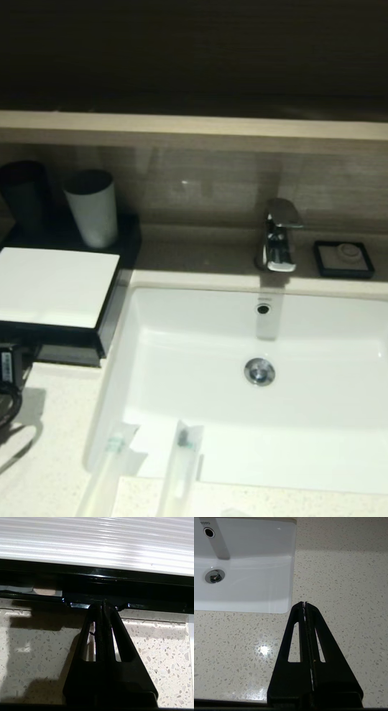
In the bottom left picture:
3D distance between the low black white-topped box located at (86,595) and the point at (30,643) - 7.4 centimetres
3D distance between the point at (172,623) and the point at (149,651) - 4.0 centimetres
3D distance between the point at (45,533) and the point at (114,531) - 4.8 centimetres
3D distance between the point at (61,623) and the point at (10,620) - 5.0 centimetres
